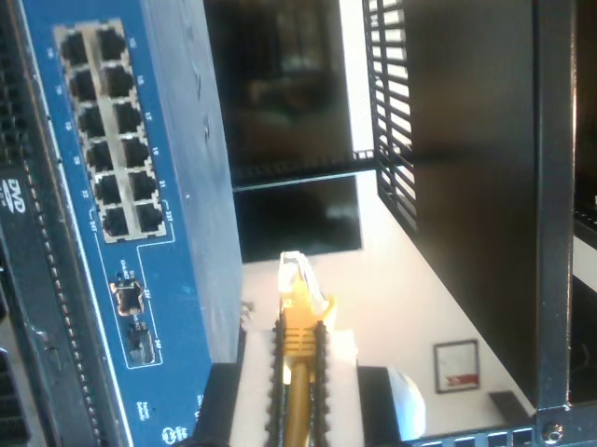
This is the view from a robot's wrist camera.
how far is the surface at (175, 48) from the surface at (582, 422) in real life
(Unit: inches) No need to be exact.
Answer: 11 inches.
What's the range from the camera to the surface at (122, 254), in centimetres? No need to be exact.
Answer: 25 centimetres.
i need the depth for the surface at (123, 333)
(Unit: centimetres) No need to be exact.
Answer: 26 centimetres.
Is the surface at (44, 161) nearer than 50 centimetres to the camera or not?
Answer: Yes.
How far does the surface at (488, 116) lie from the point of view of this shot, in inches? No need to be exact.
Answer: 11 inches.
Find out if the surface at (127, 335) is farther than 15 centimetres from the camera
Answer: Yes.
